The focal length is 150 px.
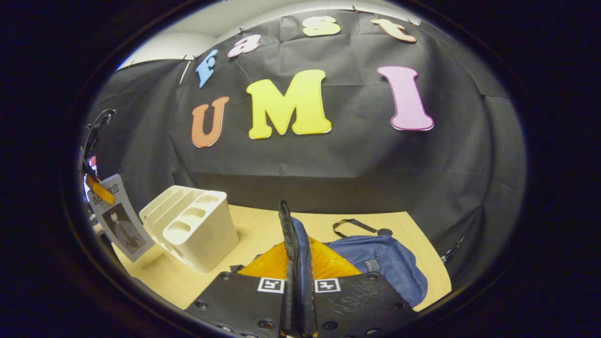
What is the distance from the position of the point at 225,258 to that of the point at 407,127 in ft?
2.39

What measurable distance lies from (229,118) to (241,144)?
0.578 ft

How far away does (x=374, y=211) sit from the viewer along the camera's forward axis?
0.58 metres

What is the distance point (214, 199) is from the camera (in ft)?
1.32

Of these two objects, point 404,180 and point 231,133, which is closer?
point 404,180

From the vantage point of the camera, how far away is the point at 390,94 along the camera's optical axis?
37.5 centimetres

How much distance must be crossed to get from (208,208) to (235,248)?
0.17 meters

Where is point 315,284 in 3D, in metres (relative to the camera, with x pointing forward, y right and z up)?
(0.064, 0.009, -0.060)

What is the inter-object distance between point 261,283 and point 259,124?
2.104 feet

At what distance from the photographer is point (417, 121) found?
1.177 ft

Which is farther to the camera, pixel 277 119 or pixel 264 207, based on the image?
pixel 264 207

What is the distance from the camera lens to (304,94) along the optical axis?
49.5 centimetres

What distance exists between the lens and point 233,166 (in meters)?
0.69

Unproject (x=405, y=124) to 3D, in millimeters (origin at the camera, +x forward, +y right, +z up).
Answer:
(384, 356, 222)

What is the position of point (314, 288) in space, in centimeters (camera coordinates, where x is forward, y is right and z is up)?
(6.2, 0.9, -6.1)

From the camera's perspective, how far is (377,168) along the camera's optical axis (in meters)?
0.49

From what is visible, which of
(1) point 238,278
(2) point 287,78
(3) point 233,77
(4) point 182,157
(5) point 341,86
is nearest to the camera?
(1) point 238,278

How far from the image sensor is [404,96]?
0.35 metres

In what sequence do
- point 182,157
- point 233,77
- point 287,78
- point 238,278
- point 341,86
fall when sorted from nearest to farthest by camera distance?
1. point 238,278
2. point 341,86
3. point 287,78
4. point 233,77
5. point 182,157

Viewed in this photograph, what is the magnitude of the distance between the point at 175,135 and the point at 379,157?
122.4 centimetres

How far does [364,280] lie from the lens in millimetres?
63

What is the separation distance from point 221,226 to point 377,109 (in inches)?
24.64

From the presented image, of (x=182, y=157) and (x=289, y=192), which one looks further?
(x=182, y=157)
